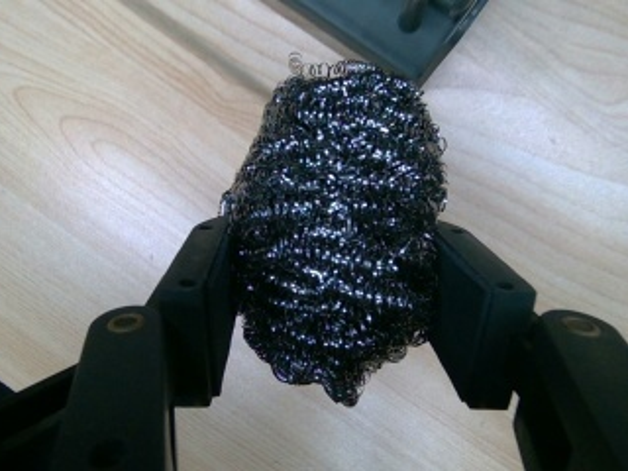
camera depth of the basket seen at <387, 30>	18.5 cm.
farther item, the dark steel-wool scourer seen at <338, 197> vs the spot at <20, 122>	The spot at <20, 122>.
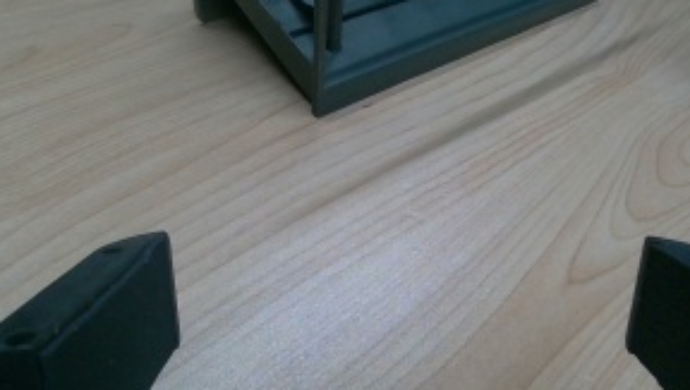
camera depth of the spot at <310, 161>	19.5 cm.
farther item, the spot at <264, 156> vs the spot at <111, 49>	The spot at <111, 49>.
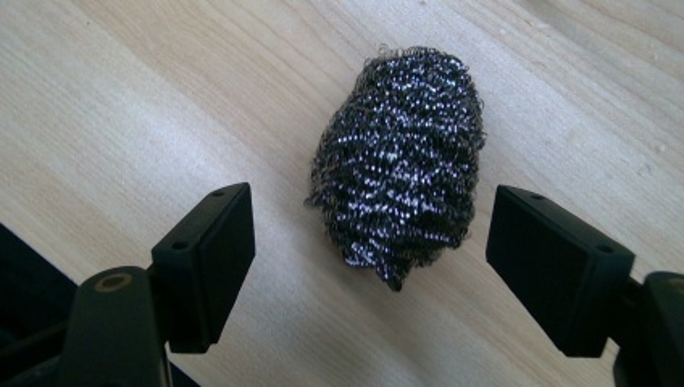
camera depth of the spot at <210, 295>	7.1 cm.
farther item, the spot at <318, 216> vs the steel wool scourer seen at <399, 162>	The spot at <318, 216>.
